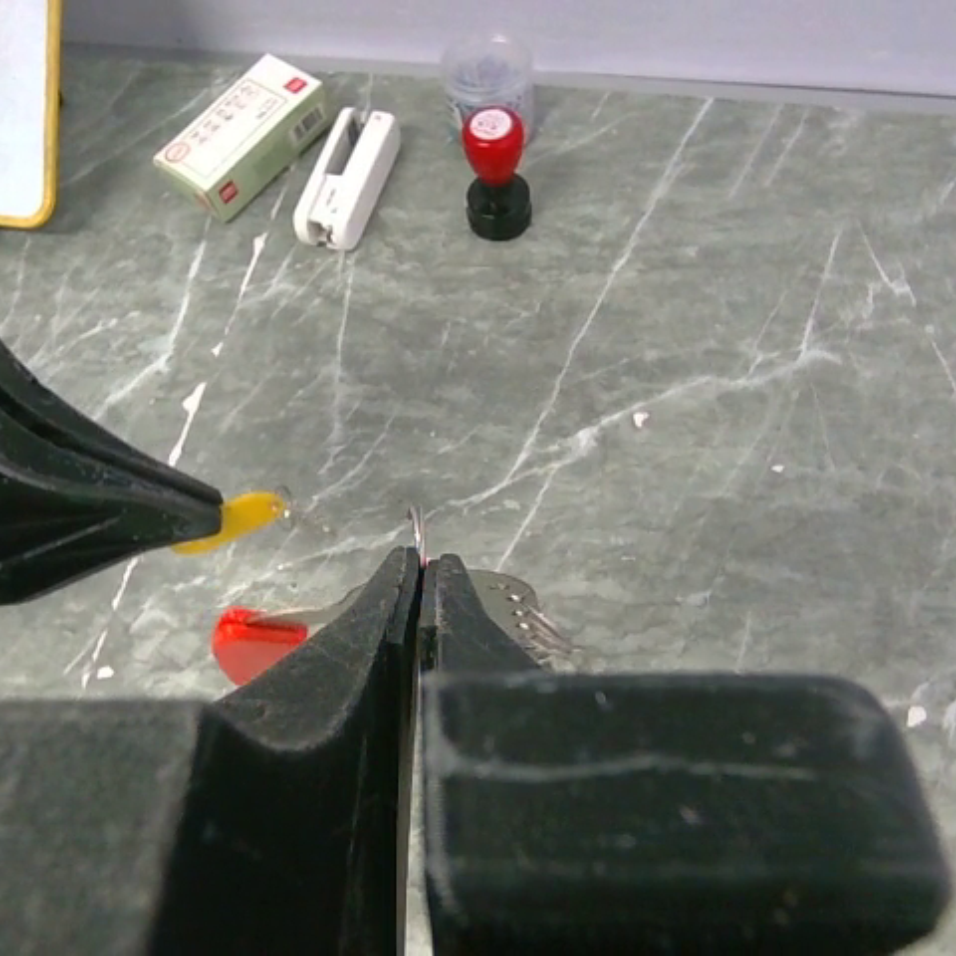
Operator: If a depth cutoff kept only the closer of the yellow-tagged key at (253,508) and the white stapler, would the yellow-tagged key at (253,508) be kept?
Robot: yes
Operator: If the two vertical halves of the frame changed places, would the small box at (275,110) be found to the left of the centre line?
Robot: no
